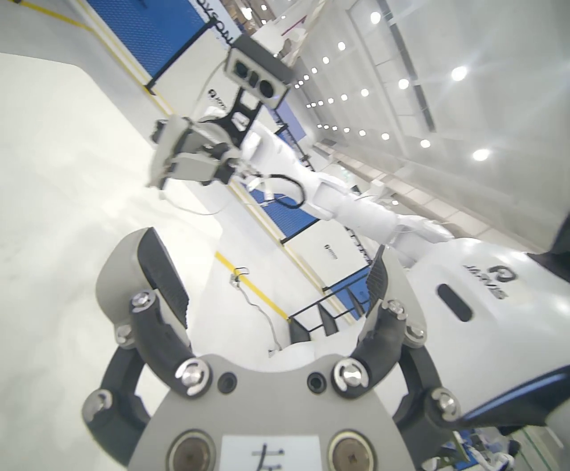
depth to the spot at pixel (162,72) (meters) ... 2.4
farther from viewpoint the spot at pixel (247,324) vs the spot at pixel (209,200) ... spot at pixel (209,200)
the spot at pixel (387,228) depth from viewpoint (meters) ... 0.5
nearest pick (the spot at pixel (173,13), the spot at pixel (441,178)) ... spot at pixel (173,13)
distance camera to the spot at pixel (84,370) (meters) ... 0.2
